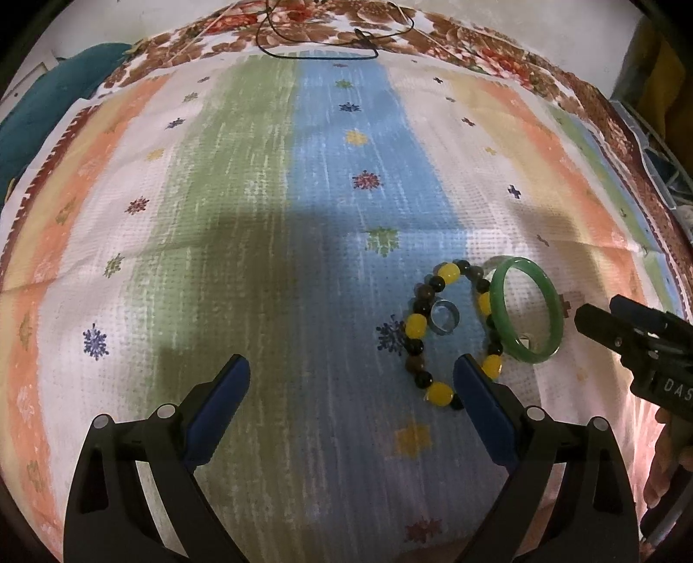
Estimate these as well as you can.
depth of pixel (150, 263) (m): 0.138
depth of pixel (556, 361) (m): 0.140
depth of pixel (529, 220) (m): 0.191
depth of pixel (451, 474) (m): 0.110
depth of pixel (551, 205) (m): 0.207
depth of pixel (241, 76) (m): 0.252
